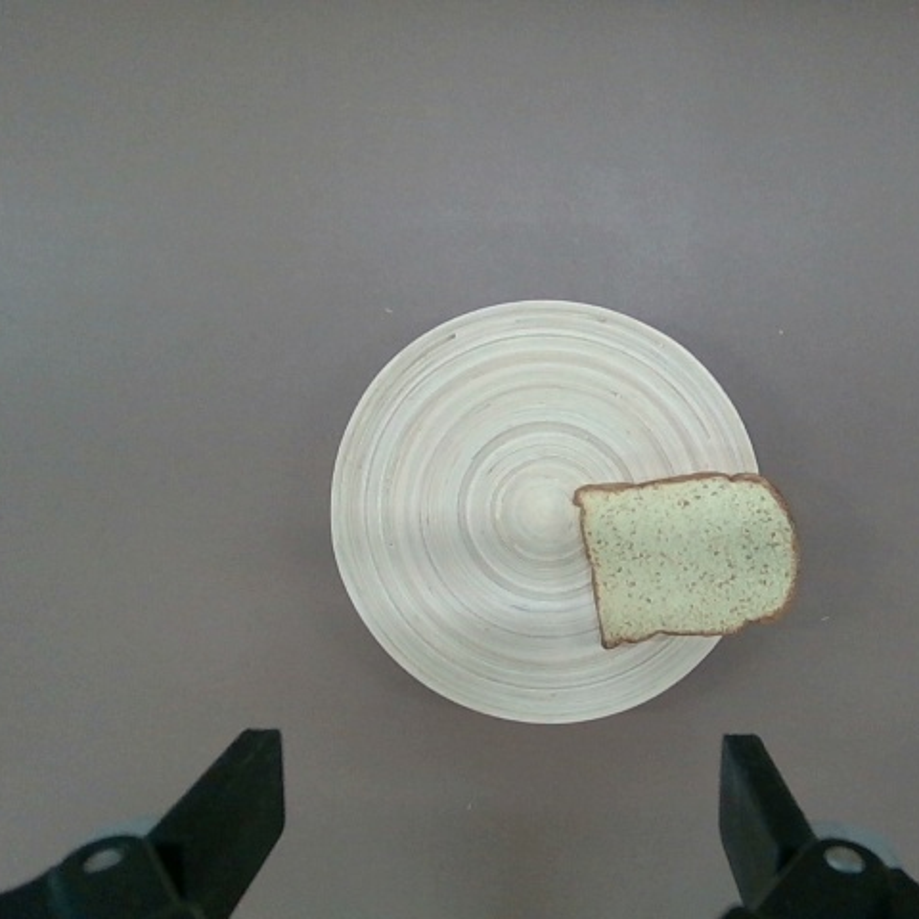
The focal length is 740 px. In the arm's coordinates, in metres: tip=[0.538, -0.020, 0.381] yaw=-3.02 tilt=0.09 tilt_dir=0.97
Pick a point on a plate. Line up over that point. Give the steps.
Plate: at (521, 403)
Where the gripper would land: (569, 471)
Error right in the picture ~ -0.032 m
Error up in the picture ~ 0.050 m
Picture right, in the arm's axes = (cos(yaw), sin(yaw)) = (cos(-3.02), sin(-3.02)) = (-0.993, -0.121)
Picture up, in the arm's axes = (-sin(yaw), cos(yaw)) = (0.121, -0.993)
Move = error right * picture right + error up * picture up = -0.032 * (-0.993, -0.121) + 0.050 * (0.121, -0.993) = (0.038, -0.046) m
Goal = tip + move = (0.538, -0.020) + (0.038, -0.046) = (0.576, -0.066) m
Length of the move = sqrt(0.038**2 + (-0.046)**2) = 0.060 m
Already lined up (within 0.02 m)? 0.060 >= 0.02, so no
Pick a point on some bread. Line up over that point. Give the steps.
Bread: at (692, 554)
Where the gripper would land: (569, 471)
Error right in the picture ~ 0.084 m
Error up in the picture ~ -0.052 m
Picture right, in the arm's axes = (cos(yaw), sin(yaw)) = (cos(-3.02), sin(-3.02)) = (-0.993, -0.121)
Picture up, in the arm's axes = (-sin(yaw), cos(yaw)) = (0.121, -0.993)
Move = error right * picture right + error up * picture up = 0.084 * (-0.993, -0.121) + (-0.052) * (0.121, -0.993) = (-0.090, 0.041) m
Goal = tip + move = (0.538, -0.020) + (-0.090, 0.041) = (0.448, 0.021) m
Length of the move = sqrt((-0.090)**2 + 0.041**2) = 0.099 m
Already lined up (within 0.02 m)? 0.099 >= 0.02, so no
